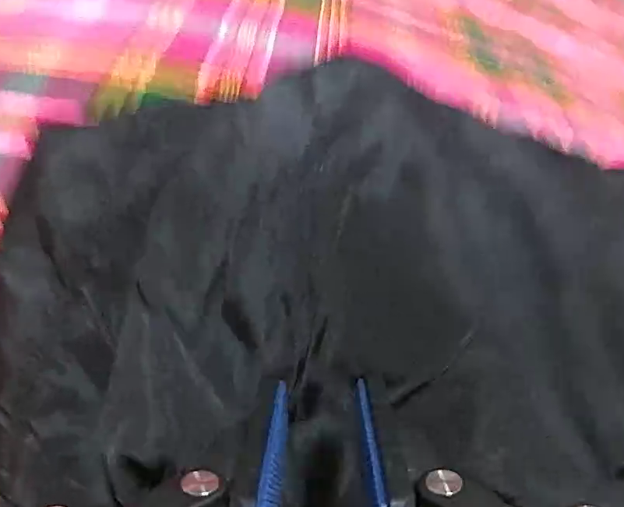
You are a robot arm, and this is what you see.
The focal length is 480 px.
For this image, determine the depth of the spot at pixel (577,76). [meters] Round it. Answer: ~0.49 meters
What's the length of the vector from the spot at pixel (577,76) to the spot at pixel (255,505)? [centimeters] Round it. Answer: ~60 centimeters
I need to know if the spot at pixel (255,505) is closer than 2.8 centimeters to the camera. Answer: No
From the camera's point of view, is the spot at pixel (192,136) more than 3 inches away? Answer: Yes
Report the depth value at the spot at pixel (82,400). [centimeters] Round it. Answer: ~12 centimeters
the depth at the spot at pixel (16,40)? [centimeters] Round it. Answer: ~27 centimeters
